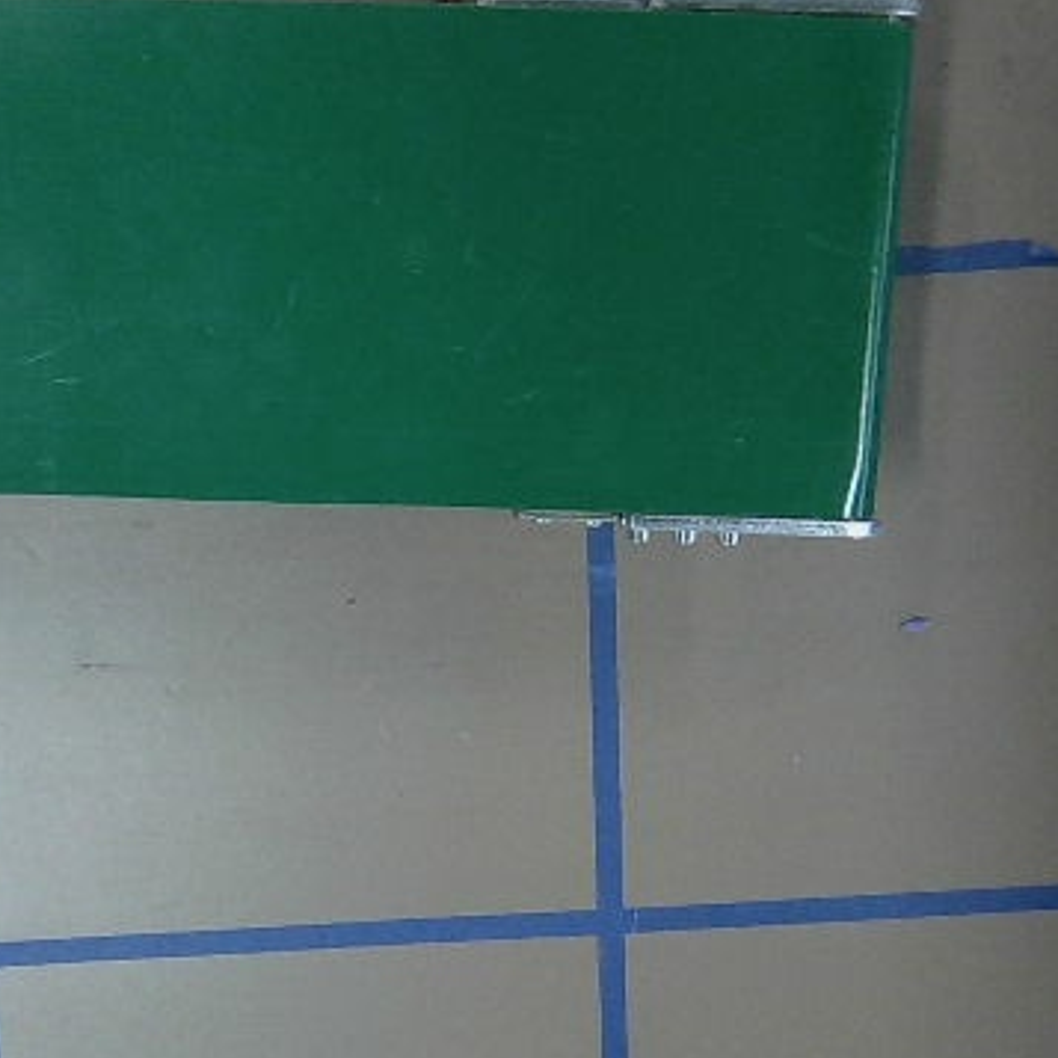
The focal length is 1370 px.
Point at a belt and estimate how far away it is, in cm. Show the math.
Pixel: (176, 238)
Opposite edges: (174, 1), (174, 496)
Span in the image = 496 - 1 = 495 px
Real span ≈ 14.8 cm
Distance = focal length · real span / span in the image = 1370 · 14.8 / 495 = 41.0 cm
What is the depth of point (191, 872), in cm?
52.7
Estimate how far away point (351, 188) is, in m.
0.417
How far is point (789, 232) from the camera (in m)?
0.418
